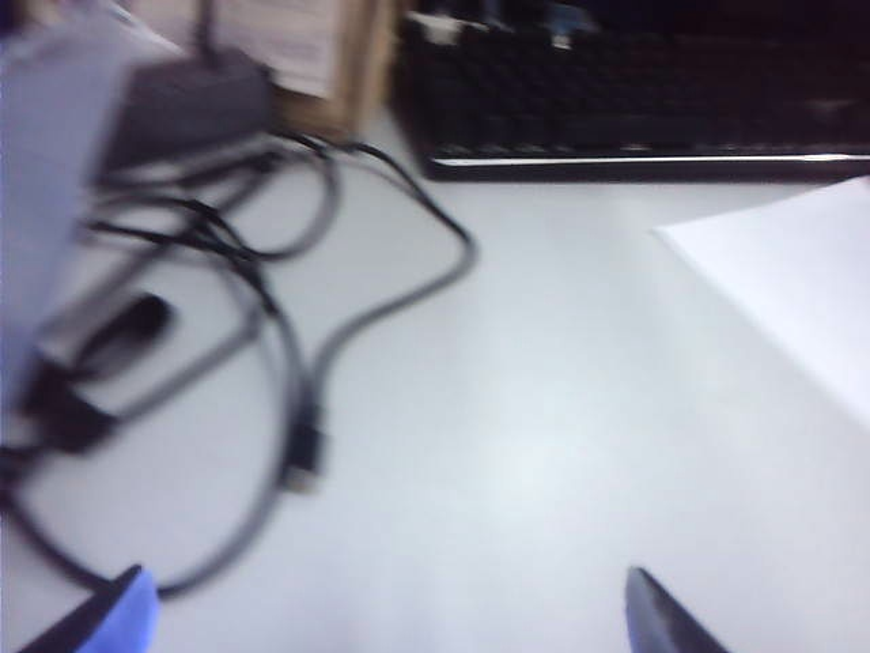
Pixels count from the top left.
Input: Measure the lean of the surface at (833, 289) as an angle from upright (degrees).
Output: 90
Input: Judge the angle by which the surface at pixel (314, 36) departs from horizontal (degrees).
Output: 72
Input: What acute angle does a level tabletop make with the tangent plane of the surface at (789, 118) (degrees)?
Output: 10
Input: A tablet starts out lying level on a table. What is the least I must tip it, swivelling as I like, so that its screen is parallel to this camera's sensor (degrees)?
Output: 46
